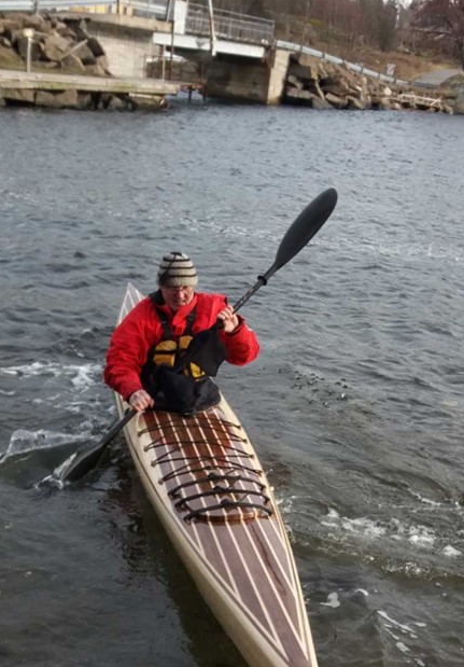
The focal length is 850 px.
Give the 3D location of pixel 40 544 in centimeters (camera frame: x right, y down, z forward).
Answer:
(-150, 165, 671)

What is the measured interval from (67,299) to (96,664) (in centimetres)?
806

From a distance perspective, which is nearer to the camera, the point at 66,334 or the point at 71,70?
the point at 66,334

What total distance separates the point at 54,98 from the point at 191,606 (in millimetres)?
33084

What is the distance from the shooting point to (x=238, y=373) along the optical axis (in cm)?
1061

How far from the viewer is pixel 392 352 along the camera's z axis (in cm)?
1171

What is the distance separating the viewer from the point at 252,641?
501 centimetres

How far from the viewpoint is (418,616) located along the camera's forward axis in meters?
6.06

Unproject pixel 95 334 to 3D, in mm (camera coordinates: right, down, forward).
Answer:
(-1827, 17, 11483)

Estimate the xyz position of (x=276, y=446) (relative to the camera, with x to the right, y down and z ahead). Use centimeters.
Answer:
(45, 115, 862)

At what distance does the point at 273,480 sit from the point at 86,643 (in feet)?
8.93

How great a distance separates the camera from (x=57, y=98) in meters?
36.2

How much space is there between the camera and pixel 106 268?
14750 mm

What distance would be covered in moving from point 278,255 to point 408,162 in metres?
24.8

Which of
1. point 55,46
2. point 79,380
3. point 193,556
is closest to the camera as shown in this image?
point 193,556

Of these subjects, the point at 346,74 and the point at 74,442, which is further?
the point at 346,74

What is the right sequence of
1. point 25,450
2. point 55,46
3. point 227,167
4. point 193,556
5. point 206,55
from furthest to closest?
1. point 206,55
2. point 55,46
3. point 227,167
4. point 25,450
5. point 193,556

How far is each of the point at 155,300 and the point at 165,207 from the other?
528 inches

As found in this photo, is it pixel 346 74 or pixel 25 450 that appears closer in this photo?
pixel 25 450

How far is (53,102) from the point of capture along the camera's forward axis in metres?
36.1

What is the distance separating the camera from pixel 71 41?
42.7 m

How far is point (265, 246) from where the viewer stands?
17318 millimetres

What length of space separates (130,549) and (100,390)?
124 inches
